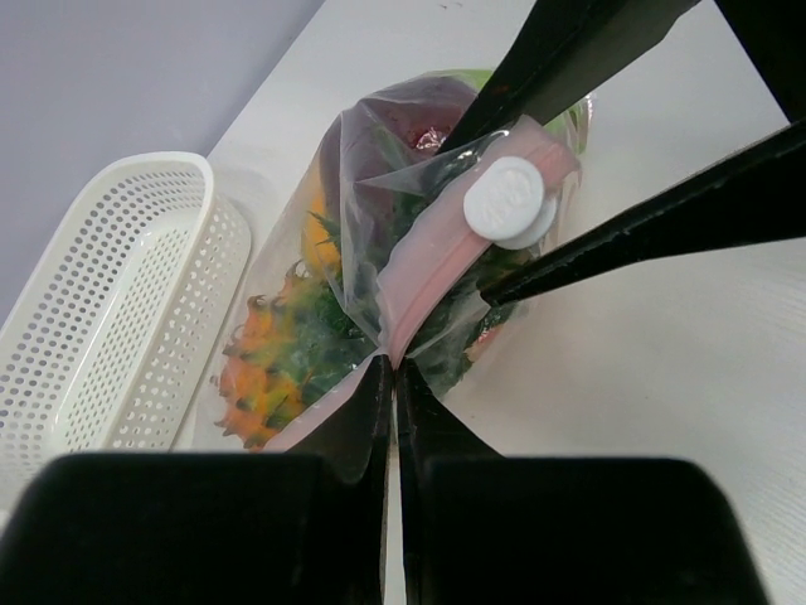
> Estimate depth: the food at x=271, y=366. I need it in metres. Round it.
It's 0.19 m away.
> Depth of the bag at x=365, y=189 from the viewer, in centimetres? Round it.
About 14 cm.
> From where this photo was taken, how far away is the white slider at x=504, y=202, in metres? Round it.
Somewhere near 0.09 m.
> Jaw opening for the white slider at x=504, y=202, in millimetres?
It measures about 15 mm.
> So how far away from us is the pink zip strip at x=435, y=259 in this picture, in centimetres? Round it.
The camera is 10 cm from the pink zip strip at x=435, y=259.
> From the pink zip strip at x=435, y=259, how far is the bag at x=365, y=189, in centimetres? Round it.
They're about 4 cm apart.
